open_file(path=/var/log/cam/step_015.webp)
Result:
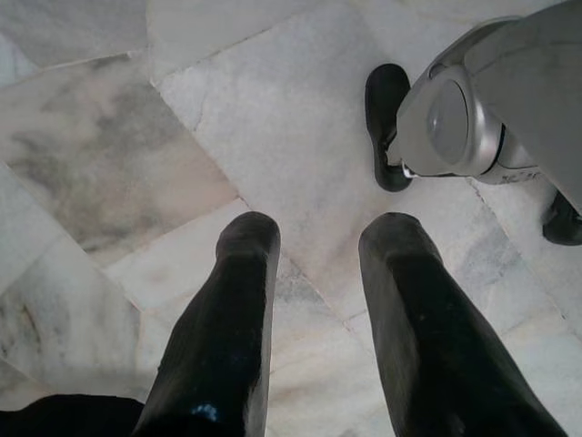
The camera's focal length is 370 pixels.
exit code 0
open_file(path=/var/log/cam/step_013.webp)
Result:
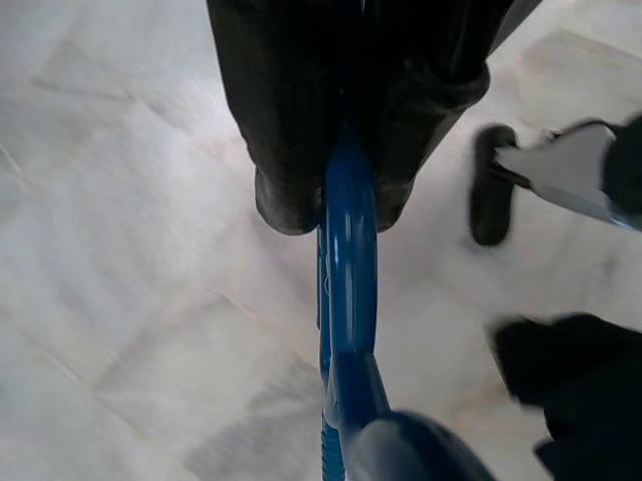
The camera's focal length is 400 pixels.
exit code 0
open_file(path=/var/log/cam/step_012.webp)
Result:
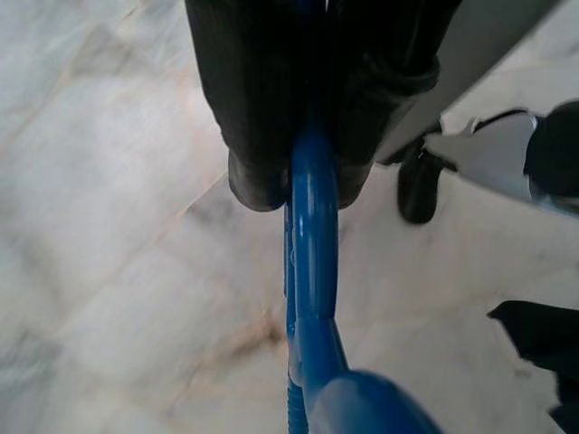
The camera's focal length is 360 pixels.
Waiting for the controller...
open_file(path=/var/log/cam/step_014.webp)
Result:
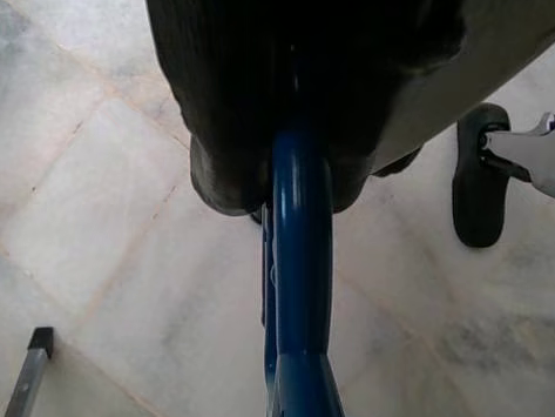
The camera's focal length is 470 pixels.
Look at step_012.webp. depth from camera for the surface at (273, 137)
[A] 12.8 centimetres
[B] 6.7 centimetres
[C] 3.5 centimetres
B
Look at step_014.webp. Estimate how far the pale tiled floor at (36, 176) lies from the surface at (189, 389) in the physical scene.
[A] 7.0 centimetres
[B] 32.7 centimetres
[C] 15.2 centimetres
B
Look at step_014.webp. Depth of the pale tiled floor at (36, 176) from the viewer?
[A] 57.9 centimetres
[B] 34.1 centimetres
A
